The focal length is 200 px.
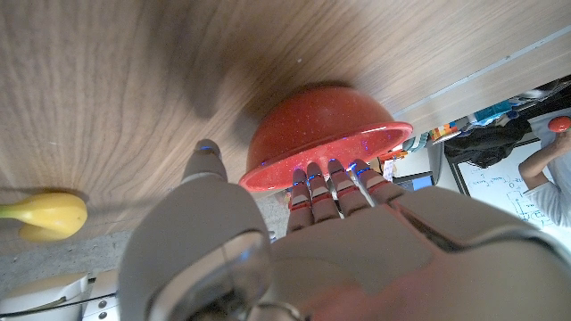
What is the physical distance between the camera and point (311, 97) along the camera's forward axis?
0.436 feet

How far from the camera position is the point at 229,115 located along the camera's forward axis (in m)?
0.168

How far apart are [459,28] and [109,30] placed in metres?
0.213

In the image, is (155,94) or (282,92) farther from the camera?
(282,92)

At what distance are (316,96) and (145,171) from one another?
21.8cm

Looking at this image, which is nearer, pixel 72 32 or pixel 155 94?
pixel 72 32

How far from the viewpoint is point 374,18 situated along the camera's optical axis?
0.114 metres

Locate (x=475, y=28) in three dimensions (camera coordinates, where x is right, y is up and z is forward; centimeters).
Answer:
(14.2, 9.8, 14.8)

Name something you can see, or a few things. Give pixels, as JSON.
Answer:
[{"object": "yellow toy banana", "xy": [44, 217]}]

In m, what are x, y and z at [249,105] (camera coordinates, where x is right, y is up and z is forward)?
(-0.031, 0.049, 0.163)

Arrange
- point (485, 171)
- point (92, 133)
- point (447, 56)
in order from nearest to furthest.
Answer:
point (92, 133)
point (447, 56)
point (485, 171)

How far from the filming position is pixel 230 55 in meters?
0.111

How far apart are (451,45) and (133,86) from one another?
0.760 feet

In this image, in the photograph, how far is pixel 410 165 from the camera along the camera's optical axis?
1.986m

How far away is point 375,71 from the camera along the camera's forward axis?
16.7 cm

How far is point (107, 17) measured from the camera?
0.078 meters

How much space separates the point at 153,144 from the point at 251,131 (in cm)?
9.0

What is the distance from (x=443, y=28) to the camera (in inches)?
5.44
